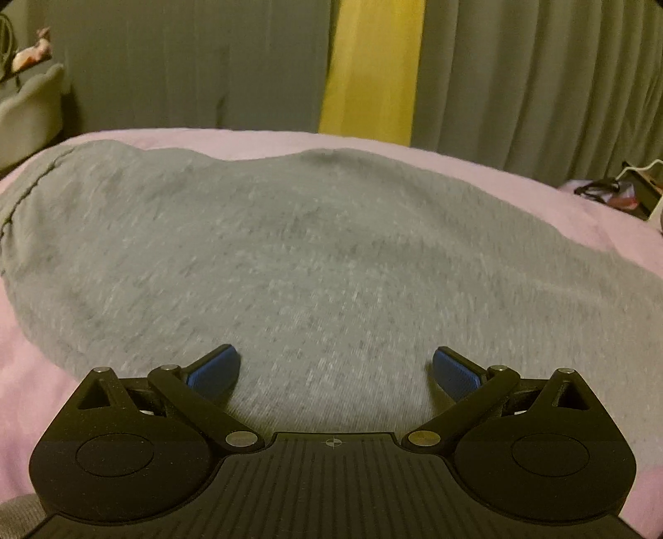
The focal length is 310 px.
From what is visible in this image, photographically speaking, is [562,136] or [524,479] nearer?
[524,479]

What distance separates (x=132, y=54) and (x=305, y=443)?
1256 millimetres

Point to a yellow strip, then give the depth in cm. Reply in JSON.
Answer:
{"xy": [369, 71], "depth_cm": 77.4}

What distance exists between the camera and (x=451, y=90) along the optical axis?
2.661 ft

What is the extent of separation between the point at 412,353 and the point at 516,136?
1.088 metres

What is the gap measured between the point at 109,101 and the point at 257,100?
63.6 cm

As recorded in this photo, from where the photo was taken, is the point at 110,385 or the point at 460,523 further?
the point at 110,385

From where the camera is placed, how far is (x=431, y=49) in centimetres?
72.3

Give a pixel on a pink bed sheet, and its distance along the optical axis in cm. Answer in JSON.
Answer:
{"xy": [560, 216], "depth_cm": 30.7}

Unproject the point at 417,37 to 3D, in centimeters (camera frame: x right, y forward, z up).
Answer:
(23.5, 68.0, 69.3)

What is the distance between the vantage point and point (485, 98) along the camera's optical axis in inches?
31.99

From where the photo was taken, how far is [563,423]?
5.5 centimetres

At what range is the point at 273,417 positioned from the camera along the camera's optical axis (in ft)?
0.416

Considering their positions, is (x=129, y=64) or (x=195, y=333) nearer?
(x=195, y=333)

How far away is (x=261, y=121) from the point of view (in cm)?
92.4

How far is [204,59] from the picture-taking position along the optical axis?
0.757 m

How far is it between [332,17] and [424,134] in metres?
0.492

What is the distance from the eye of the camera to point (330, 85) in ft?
2.672

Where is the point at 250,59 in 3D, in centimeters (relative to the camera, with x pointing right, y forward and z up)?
(-26.7, 76.7, 67.7)
